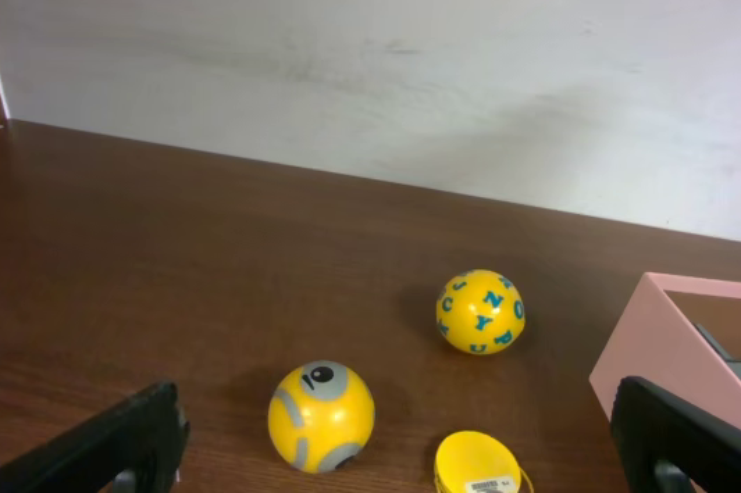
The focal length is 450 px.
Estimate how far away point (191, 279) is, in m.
0.380
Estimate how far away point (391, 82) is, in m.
0.560
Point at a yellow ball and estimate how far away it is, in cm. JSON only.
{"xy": [323, 403], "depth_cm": 22.7}
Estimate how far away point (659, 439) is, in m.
0.079
